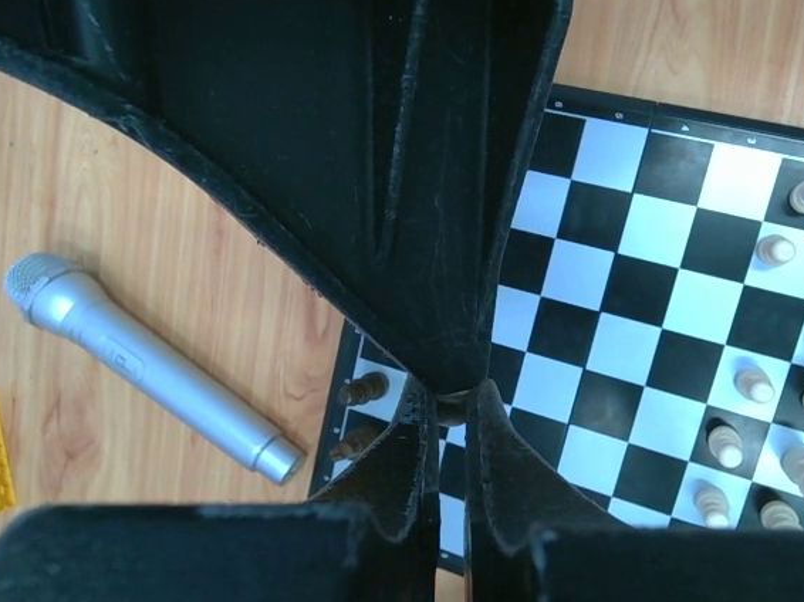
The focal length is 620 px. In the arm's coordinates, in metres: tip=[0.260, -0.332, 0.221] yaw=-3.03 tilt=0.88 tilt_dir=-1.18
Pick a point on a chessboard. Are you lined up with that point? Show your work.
Chessboard: at (661, 314)
Where the gripper would land if lowered straight down: (568, 332)
Gap right in the image ≈ 0.047 m
Gap up in the image ≈ 0.011 m
Image right, in the arm's axes = (cos(yaw), sin(yaw)) = (cos(-3.03), sin(-3.03)) = (-0.994, -0.111)
Image up, in the arm's axes = (-sin(yaw), cos(yaw)) = (0.111, -0.994)
Move = gap right × image right + gap up × image up = 0.047 × (-0.994, -0.111) + 0.011 × (0.111, -0.994) = (-0.045, -0.016) m
Goal = tip + move = (0.260, -0.332) + (-0.045, -0.016) = (0.215, -0.348) m
Length of the move = √((-0.045)² + (-0.016)²) = 0.048 m
Lined up (within 0.02 m)? 0.048 ≥ 0.02, so no
